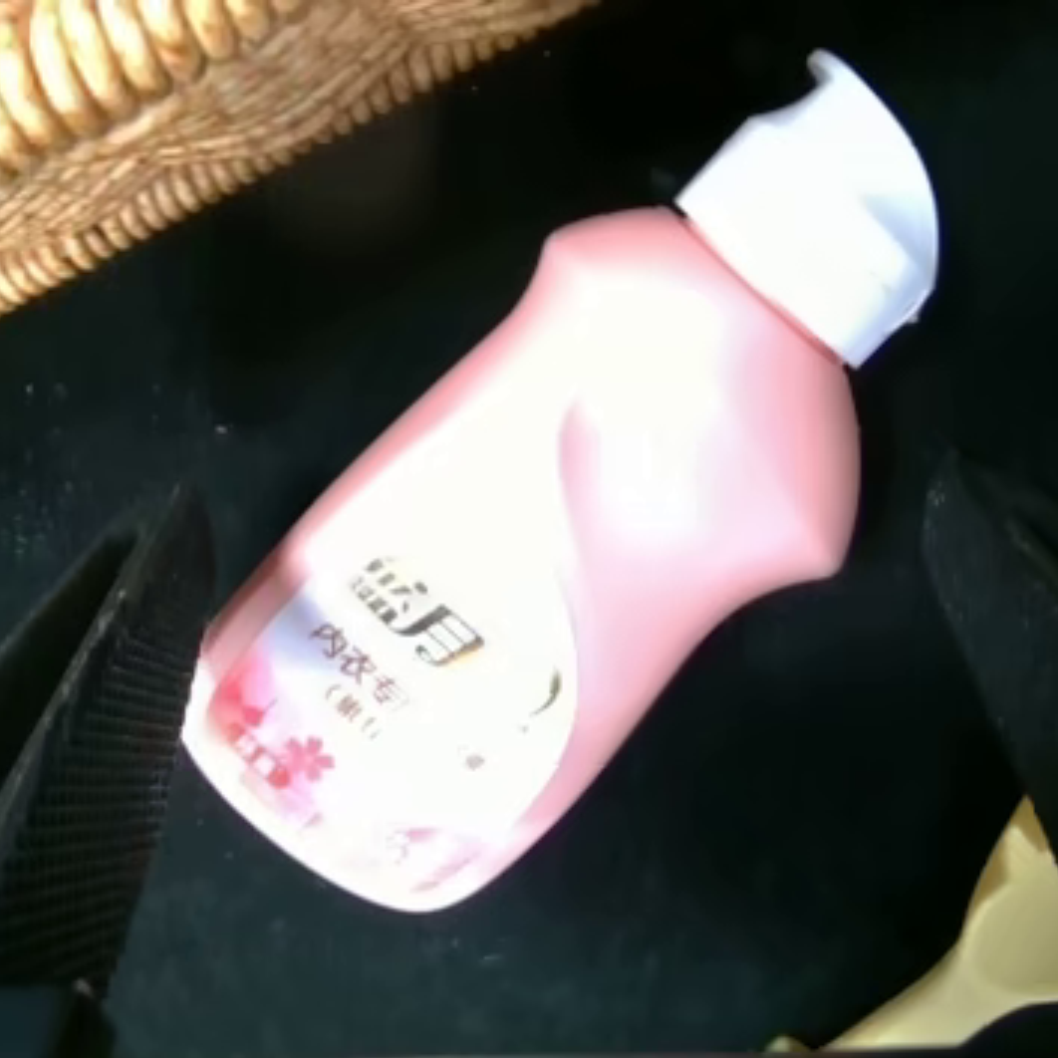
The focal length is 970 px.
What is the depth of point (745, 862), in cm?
15.3
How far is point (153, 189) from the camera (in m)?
0.12
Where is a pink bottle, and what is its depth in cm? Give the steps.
Pixel: (611, 482)
Edge pixels: (265, 832), (923, 175)
Apparent span = sqrt((923 - 265)^2 + (832 - 175)^2) = 930 px
Physical span: about 11.1 cm
Depth = focal length * physical span / apparent span = 970 * 11.1 / 930 = 11.6 cm
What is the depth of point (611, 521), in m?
0.11
